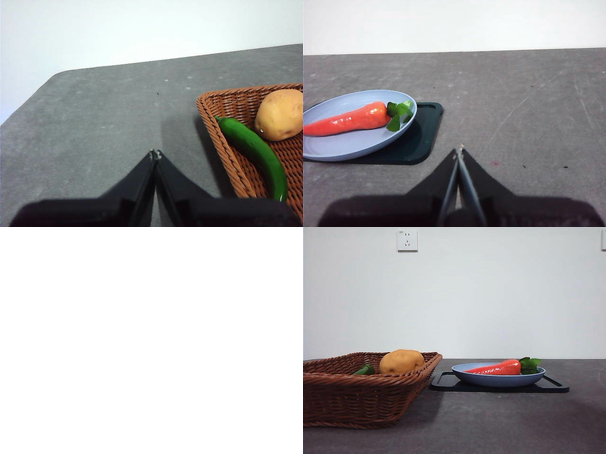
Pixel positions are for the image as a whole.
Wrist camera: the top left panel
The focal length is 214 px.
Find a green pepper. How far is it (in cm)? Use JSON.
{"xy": [253, 153], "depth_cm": 26.6}
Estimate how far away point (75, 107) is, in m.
0.499
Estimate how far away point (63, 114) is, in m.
0.476
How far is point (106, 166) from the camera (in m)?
0.318
